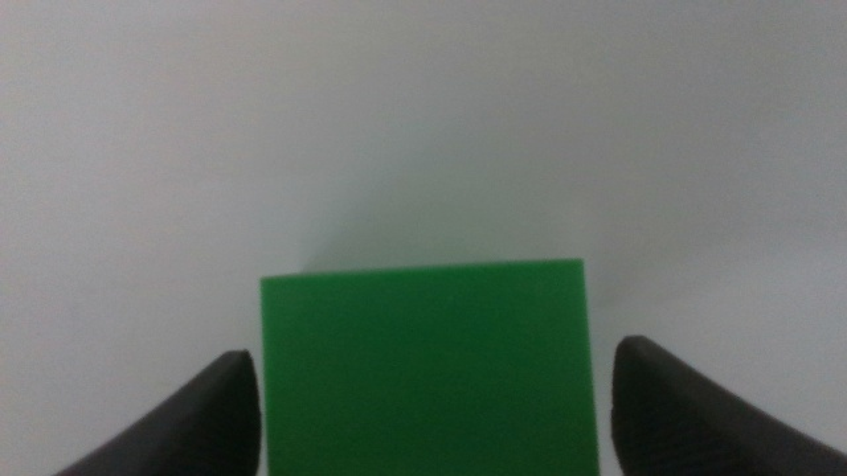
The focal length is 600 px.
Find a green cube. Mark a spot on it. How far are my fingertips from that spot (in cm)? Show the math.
Where the fingertips would meet: pixel (448, 384), depth ≈ 11.9 cm
Green cube: pixel (424, 364), depth ≈ 10.4 cm
Ahead = object depth − fingertip depth = 10.4 − 11.9 = -1.5 cm
Right of the fingertips ≈ -0.5 cm
Down from the fingertips ≈ -0.7 cm
Total distance = √(ahead² + right² + down²) = √((-1.5)² + (-0.5)² + (-0.7)²) = 1.7 cm
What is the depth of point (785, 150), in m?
0.166
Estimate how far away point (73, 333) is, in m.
0.146
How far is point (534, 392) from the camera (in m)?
0.106
